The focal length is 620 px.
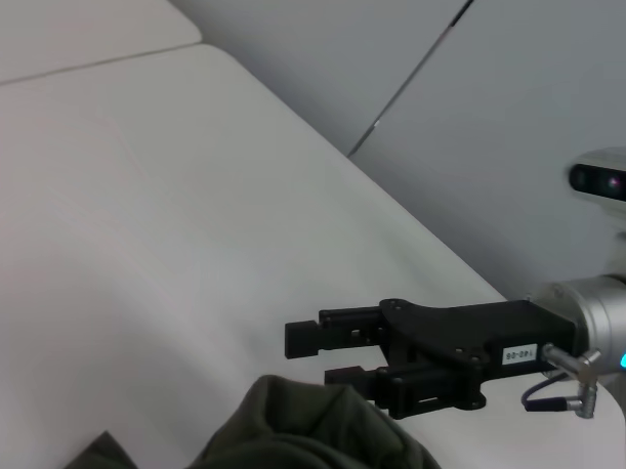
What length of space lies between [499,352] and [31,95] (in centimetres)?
37.9

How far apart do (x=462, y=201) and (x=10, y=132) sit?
0.453 meters

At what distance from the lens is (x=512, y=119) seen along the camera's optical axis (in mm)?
636

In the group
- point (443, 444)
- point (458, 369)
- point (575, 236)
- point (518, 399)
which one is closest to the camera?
point (458, 369)

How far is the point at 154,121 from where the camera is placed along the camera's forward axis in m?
0.534

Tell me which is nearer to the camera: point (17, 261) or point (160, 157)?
point (17, 261)

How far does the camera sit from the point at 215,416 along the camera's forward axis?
1.201 ft

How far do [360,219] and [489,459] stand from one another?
244 mm

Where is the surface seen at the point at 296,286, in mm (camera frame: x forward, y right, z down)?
(488, -13, 41)

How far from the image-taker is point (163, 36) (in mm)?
644

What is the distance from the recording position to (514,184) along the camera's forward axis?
25.90 inches

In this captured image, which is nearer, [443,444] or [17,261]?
[17,261]

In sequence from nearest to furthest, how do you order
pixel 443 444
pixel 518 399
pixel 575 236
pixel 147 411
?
pixel 147 411, pixel 443 444, pixel 518 399, pixel 575 236

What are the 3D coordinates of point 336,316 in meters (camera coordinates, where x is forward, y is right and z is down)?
(0.334, 0.013, 0.044)

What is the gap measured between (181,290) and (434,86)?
0.373 meters

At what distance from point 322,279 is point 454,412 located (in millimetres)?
147

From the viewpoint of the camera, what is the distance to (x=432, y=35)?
0.638 meters

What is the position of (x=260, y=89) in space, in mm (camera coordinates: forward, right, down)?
(683, -57, -159)

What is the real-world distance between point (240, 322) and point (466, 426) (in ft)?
0.659

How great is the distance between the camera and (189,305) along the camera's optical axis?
0.412 meters

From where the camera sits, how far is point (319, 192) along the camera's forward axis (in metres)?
0.604

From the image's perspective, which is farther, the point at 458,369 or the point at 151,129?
the point at 151,129

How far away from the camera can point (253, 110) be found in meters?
0.642
